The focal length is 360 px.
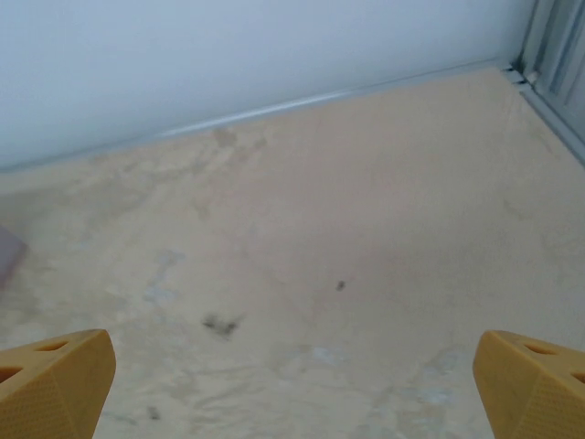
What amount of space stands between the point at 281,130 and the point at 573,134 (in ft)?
0.97

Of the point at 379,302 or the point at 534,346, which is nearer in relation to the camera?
the point at 534,346

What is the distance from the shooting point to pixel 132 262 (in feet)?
1.13

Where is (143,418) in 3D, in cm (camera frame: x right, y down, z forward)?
(-10.3, 14.1, 25.0)

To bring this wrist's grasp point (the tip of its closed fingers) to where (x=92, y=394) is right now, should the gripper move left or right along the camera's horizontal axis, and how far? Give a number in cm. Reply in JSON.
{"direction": "left", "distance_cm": 4.9}

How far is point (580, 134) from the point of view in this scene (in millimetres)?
345

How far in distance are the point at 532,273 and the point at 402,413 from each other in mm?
138

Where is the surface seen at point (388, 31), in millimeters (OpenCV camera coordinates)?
(130, -247, 475)

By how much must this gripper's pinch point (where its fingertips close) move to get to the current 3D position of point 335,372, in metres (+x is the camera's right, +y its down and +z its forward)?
(0.030, 0.071, 0.149)

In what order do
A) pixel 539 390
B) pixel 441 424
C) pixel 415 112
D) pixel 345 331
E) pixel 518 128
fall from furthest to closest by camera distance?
pixel 415 112 > pixel 518 128 > pixel 345 331 > pixel 441 424 > pixel 539 390

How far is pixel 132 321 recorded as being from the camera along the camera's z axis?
304mm

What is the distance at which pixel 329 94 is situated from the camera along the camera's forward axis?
467mm

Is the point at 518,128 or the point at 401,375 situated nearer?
the point at 401,375

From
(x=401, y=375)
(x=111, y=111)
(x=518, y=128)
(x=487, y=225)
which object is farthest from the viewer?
(x=111, y=111)

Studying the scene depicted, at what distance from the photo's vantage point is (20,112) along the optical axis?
53.7 cm

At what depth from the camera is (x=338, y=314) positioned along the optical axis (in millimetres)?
269

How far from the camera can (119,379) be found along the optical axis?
27.3 cm

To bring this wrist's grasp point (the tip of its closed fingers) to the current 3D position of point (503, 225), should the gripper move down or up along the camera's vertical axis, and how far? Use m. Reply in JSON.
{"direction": "up", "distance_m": 0.027}

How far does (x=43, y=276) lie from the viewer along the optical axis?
36.0 centimetres

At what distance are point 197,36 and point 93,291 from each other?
339 mm

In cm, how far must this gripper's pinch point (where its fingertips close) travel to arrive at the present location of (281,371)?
17.3

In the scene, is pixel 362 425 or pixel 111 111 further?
pixel 111 111

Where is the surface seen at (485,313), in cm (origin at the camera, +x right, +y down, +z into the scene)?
(13.5, 6.6, 24.6)

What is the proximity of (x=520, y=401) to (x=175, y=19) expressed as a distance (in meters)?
0.51

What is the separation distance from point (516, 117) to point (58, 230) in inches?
19.83

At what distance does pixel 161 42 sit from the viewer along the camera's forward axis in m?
0.47

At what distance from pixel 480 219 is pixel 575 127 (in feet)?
0.55
